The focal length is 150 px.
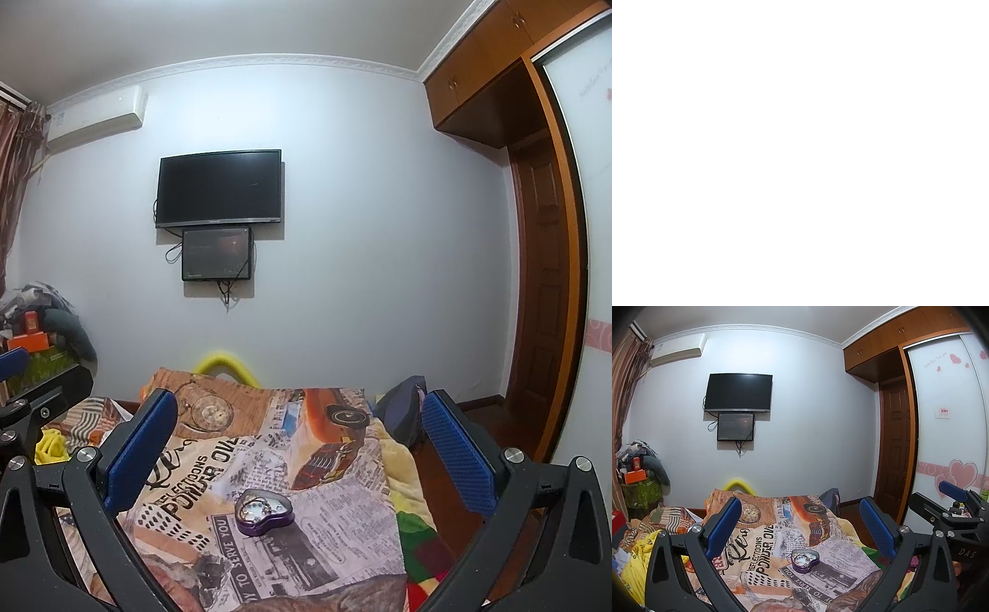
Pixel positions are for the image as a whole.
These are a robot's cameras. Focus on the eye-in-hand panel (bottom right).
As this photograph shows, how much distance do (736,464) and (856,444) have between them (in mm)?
1631

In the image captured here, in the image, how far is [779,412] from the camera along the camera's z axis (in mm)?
1566

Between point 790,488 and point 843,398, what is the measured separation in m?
1.397

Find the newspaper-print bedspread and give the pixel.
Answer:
(762, 541)

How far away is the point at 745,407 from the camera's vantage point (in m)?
1.362

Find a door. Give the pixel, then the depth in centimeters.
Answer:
[894, 452], 180.4 centimeters

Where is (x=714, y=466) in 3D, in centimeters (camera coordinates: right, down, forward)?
(-94.2, 9.0, 137.3)

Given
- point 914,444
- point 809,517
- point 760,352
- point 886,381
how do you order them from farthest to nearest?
point 886,381, point 760,352, point 914,444, point 809,517

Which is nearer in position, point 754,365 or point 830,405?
point 754,365

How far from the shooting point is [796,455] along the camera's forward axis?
5.573 feet

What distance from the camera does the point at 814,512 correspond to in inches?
34.35

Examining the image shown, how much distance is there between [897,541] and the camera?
0.065 meters

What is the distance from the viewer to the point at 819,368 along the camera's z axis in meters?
1.670

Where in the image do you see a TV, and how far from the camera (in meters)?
[738, 393], 1.313 meters

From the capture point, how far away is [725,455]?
1.411 m

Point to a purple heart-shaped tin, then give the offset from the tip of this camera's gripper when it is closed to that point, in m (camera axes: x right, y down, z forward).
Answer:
[805, 560], offset (0.015, 0.316, 0.274)

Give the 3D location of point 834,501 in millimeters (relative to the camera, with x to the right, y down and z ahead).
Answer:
(395, 518, 1630)

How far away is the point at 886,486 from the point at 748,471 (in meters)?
1.964

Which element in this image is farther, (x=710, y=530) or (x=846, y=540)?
(x=846, y=540)

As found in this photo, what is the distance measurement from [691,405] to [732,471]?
896 mm

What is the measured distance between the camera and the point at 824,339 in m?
1.592
